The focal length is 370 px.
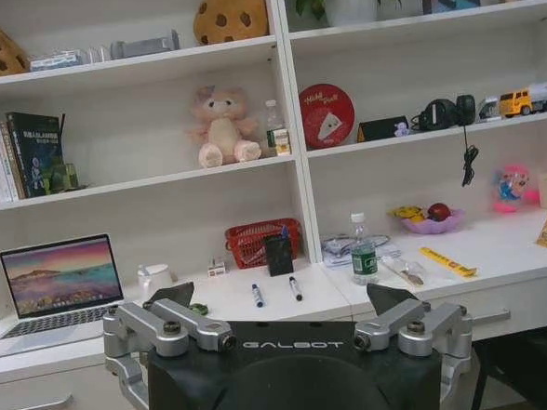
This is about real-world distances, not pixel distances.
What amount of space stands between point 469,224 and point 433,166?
0.820 feet

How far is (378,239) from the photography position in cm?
120.6

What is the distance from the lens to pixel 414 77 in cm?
134.9

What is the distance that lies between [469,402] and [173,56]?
1.602m

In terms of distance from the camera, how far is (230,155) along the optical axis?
3.851 feet

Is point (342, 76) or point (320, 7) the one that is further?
point (342, 76)

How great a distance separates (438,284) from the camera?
2.788 ft

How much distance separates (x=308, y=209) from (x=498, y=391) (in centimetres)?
107.3

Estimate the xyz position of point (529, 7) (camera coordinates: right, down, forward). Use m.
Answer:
(0.809, -0.624, 1.170)

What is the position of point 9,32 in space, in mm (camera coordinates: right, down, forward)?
(-875, -575, 1172)

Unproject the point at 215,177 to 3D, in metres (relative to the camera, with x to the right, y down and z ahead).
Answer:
(-0.210, -0.100, 1.308)

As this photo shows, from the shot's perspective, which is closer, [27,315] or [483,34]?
[27,315]

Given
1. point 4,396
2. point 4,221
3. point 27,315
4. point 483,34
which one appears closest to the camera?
point 4,396

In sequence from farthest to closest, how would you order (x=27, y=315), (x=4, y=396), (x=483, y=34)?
1. (x=483, y=34)
2. (x=27, y=315)
3. (x=4, y=396)

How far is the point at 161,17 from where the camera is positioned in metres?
1.224

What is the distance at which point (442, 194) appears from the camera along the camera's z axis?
4.655 feet

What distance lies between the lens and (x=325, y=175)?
1.360 metres

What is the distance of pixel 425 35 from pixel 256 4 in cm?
60.3

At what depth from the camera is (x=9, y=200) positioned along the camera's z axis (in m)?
1.069

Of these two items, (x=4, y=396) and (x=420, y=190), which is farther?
(x=420, y=190)

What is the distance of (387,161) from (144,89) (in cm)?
91.4

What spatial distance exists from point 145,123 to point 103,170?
22.4cm

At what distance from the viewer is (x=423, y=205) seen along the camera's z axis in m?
1.417
